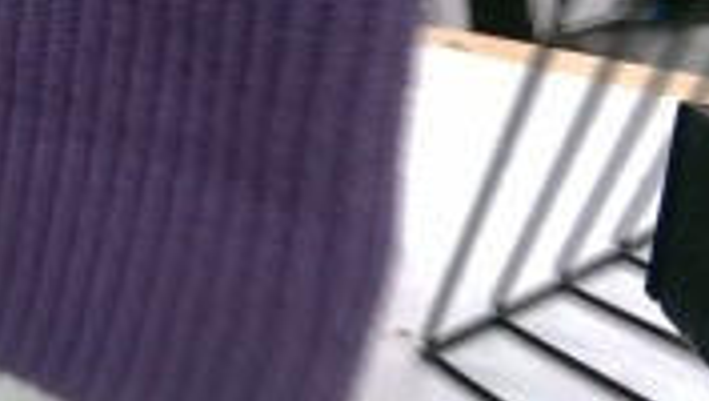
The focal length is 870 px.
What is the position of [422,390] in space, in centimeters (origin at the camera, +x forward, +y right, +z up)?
(30.3, 2.1, -6.2)

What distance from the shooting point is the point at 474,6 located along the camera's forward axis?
1.500 m

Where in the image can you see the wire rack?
[630, 238]

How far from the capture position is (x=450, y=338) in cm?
32.3

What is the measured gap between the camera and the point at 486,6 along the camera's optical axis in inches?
58.82

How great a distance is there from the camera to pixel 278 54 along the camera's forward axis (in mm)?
148

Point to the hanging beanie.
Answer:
[110,18]

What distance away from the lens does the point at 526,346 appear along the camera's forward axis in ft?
1.040

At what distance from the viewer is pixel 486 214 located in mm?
402

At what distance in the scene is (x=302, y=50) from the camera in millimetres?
147

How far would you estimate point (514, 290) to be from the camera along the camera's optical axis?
0.353 metres

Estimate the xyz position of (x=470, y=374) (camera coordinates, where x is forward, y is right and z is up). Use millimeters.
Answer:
(308, 37, -57)
